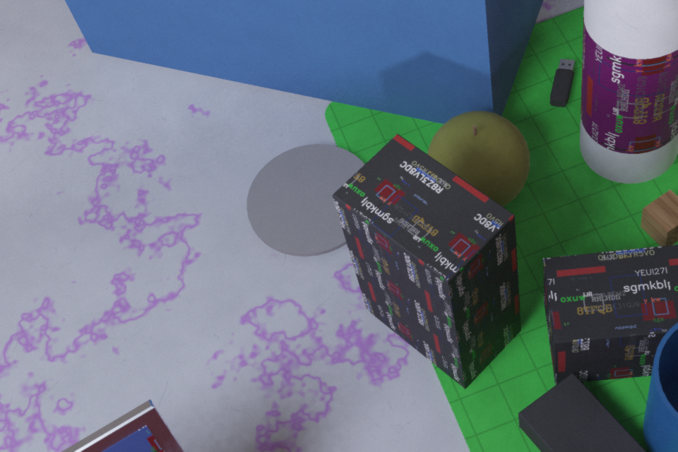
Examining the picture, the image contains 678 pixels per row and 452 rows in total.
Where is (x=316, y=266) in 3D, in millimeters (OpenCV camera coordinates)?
(-18, 32, 897)

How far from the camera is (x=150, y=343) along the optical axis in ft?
2.901

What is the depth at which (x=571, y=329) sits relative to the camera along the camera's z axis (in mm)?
757

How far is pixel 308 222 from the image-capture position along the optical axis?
91.1cm

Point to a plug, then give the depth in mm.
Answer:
(562, 83), 935 mm

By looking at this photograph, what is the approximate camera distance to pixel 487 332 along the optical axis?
0.787 m

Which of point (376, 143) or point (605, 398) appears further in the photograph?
point (376, 143)

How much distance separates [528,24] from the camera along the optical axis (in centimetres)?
95.9

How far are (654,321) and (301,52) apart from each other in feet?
1.180

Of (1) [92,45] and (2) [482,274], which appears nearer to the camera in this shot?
(2) [482,274]

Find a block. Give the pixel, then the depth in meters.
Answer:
[662,219], 0.837 meters

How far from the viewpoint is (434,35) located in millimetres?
851

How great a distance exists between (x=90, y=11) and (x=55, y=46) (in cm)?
8.9

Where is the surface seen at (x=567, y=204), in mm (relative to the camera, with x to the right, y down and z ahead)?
(176, -17, 887)

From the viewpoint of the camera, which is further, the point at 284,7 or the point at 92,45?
the point at 92,45

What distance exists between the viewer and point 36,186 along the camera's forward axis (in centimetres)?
98.2

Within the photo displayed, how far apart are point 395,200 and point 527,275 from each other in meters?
0.183

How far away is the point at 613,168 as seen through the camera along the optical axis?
34.51 inches

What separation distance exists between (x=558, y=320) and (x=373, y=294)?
0.137 meters
